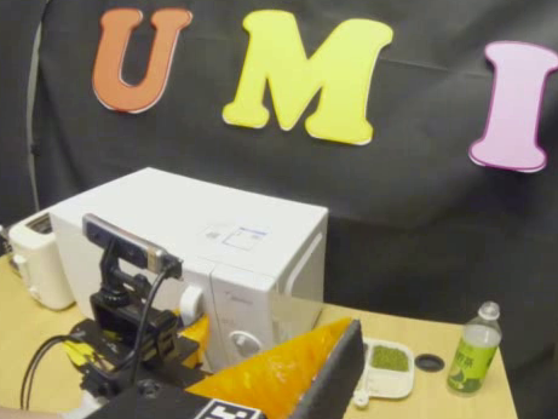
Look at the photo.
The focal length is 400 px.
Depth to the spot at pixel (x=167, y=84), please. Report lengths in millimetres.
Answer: 881 millimetres
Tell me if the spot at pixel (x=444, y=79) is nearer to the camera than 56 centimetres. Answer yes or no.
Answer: no
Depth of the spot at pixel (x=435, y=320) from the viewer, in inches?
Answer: 35.3 inches
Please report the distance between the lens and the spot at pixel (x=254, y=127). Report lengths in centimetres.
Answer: 88.2 centimetres
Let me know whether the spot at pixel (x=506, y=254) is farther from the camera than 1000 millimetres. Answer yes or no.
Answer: no
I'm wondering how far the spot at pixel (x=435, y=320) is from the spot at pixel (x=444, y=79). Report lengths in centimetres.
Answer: 67.1 centimetres
